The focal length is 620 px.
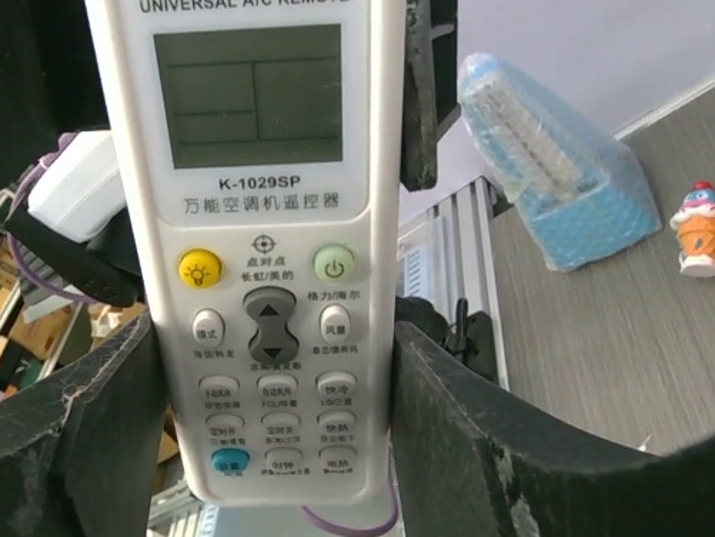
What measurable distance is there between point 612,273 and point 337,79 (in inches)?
21.12

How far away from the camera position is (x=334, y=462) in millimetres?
142

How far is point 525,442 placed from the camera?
2.97 inches

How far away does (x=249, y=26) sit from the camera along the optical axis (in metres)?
0.091

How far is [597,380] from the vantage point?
0.534 metres

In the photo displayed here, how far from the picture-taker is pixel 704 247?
0.498 m

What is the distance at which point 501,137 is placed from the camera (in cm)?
54.0

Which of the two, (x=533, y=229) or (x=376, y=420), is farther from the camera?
(x=533, y=229)

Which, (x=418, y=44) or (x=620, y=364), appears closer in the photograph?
(x=418, y=44)

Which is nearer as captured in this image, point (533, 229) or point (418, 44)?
point (418, 44)

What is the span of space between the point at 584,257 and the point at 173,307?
53.3 cm

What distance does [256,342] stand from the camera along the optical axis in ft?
0.397

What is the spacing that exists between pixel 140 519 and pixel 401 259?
2.395 feet

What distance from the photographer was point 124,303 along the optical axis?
1.610 feet

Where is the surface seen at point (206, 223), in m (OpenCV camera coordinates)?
(-0.027, -0.008, 0.109)

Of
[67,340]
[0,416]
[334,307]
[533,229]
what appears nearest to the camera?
[0,416]

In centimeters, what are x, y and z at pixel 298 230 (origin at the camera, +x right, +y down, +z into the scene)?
(-1.1, -0.7, 11.1)

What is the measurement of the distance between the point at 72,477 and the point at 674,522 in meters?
0.067

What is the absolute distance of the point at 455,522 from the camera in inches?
3.56

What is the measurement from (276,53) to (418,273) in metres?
0.705

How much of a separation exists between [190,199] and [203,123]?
1.4 centimetres

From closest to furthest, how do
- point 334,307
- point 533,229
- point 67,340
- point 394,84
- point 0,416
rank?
point 0,416, point 394,84, point 334,307, point 533,229, point 67,340

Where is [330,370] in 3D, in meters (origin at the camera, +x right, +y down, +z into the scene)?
(-0.006, 0.021, 0.128)
